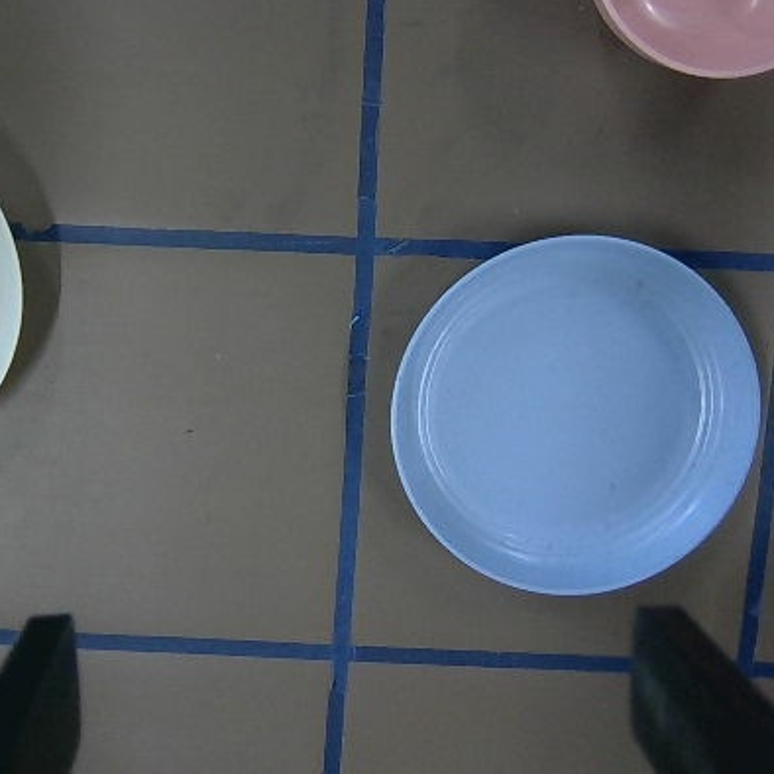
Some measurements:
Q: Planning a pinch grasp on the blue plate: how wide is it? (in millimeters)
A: 201
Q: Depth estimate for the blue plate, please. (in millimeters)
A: 518
